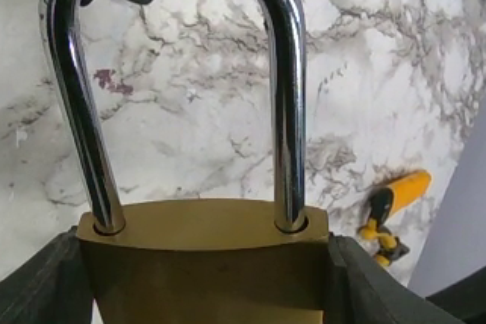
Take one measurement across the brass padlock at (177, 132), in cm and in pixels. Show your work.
Physical span ~ 4.5 cm
Opposite edges: (77, 144), (304, 118)
Span in the image = sqrt((304 - 77)**2 + (144 - 118)**2) = 228 px
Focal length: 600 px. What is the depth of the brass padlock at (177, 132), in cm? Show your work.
Distance = focal length * physical span / span in the image = 600 * 4.5 / 228 = 11.8 cm
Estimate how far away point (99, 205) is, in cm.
12.8
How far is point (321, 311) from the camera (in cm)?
13.9
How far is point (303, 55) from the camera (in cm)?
10.7
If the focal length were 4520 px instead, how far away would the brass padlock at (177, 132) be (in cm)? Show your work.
Distance = focal length * physical span / span in the image = 4520 * 4.5 / 228 = 89.2 cm
